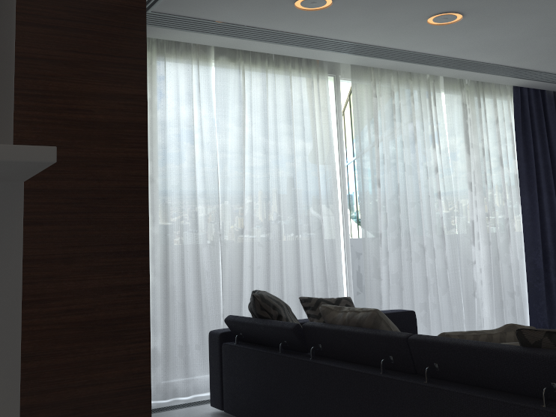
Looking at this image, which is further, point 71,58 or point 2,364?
point 71,58

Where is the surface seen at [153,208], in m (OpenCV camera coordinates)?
(-0.89, -0.01, 4.79)

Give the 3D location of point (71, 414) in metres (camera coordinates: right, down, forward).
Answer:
(-0.82, 0.81, 2.73)

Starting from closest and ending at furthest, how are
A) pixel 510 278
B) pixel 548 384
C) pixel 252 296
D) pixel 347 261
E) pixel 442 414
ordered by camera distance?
pixel 548 384 < pixel 442 414 < pixel 252 296 < pixel 347 261 < pixel 510 278

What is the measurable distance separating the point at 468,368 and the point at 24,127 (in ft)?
6.55

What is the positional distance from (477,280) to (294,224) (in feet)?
6.78

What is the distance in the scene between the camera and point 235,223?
5.08 m

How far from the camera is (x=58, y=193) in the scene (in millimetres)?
2758

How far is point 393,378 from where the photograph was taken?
9.25 ft

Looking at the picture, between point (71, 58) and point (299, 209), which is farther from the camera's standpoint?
point (299, 209)

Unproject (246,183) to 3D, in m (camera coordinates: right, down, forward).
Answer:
(-0.24, -0.20, 5.18)

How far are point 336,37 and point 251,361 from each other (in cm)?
245

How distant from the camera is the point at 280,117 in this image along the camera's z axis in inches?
213

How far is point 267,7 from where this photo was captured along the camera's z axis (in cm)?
422

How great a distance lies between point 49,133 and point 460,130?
4.52 metres

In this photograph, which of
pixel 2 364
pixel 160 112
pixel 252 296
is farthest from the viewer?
pixel 160 112

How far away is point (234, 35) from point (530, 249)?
3826mm

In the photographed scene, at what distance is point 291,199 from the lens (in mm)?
5326

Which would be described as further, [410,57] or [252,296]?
[410,57]

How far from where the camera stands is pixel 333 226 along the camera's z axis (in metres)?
5.54

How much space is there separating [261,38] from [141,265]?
249 centimetres

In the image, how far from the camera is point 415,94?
611 cm

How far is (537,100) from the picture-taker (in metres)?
6.93
